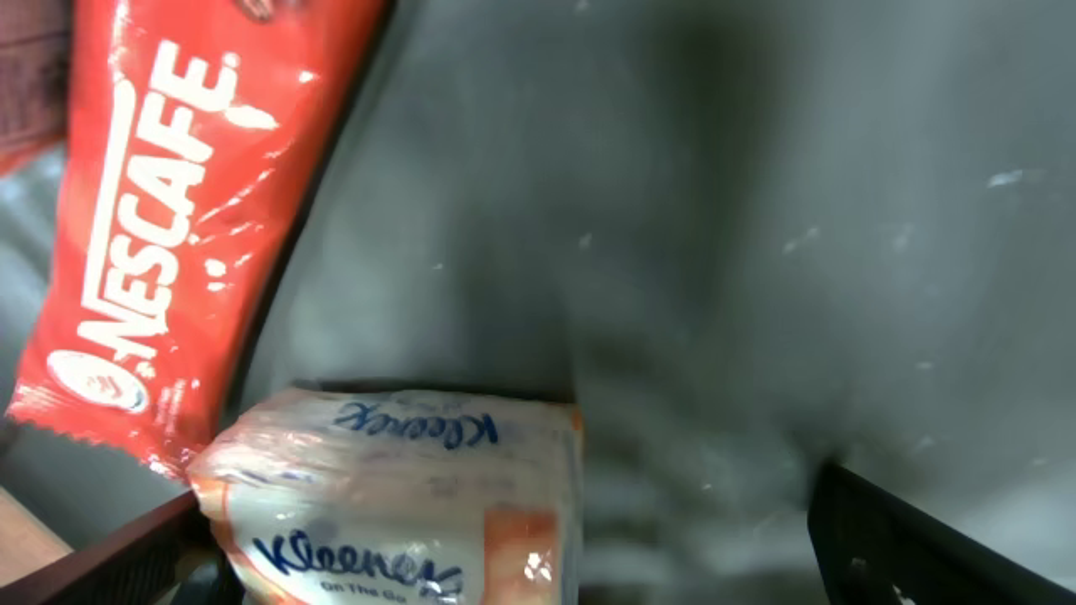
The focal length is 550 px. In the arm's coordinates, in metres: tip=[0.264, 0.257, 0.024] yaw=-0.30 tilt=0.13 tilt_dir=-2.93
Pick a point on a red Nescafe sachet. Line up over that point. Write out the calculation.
Red Nescafe sachet: at (177, 219)
Where the gripper would land: (537, 467)
Gap right in the picture ≈ -0.045 m
Gap up in the picture ≈ 0.051 m
Picture right, in the arm's axes = (cos(yaw), sin(yaw)) = (cos(-0.30), sin(-0.30)) = (0.955, -0.296)
Picture up, in the arm's axes = (-sin(yaw), cos(yaw)) = (0.296, 0.955)
Move = gap right × picture right + gap up × picture up = -0.045 × (0.955, -0.296) + 0.051 × (0.296, 0.955) = (-0.028, 0.062) m
Goal = tip + move = (0.264, 0.257) + (-0.028, 0.062) = (0.236, 0.319) m
Length of the move = √((-0.028)² + 0.062²) = 0.068 m
Already lined up (within 0.02 m)? 0.068 ≥ 0.02, so no
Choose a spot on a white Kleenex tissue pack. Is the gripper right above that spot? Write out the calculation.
White Kleenex tissue pack: at (404, 494)
Where the gripper would land: (537, 467)
Gap right in the picture ≈ -0.015 m
Gap up in the picture ≈ 0.018 m (as if seen from straight overhead; perspective puts the point's pixel below the landing spot)
Picture right, in the arm's axes = (cos(yaw), sin(yaw)) = (cos(-0.30), sin(-0.30)) = (0.955, -0.296)
Picture up, in the arm's axes = (-sin(yaw), cos(yaw)) = (0.296, 0.955)
Move = gap right × picture right + gap up × picture up = -0.015 × (0.955, -0.296) + 0.018 × (0.296, 0.955) = (-0.009, 0.022) m
Goal = tip + move = (0.264, 0.257) + (-0.009, 0.022) = (0.255, 0.279) m
Length of the move = √((-0.009)² + 0.022²) = 0.024 m
Lined up (within 0.02 m)? 0.024 ≥ 0.02, so no
